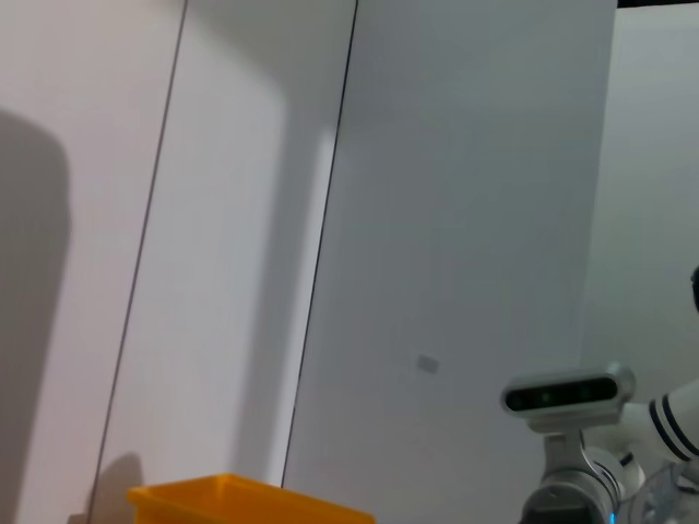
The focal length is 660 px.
Quick one: the point at (x=609, y=264) or the point at (x=95, y=447), which is farther out from the camera?
a: the point at (x=95, y=447) b: the point at (x=609, y=264)
=> b
Compute the depth of the point at (x=470, y=166) in camera coordinates.
a: 1571 millimetres b: 608 millimetres c: 977 millimetres d: 378 millimetres
=> c
is the camera less than 600 millimetres away from the point at (x=439, y=257)
a: Yes b: No
=> b
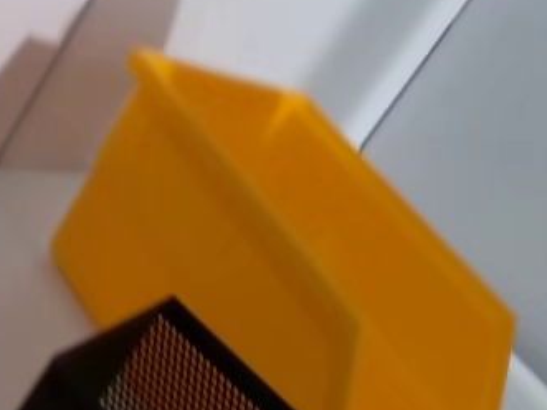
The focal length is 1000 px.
Quick one: the point at (x=304, y=22) or the point at (x=55, y=113), which is farther out from the camera?
a: the point at (x=55, y=113) b: the point at (x=304, y=22)
=> b
Compute the depth of the point at (x=14, y=164) in camera coordinates.
a: 577 millimetres b: 1027 millimetres
=> a
is the camera less than 610 millimetres away from the point at (x=542, y=50)
a: No b: Yes
=> a
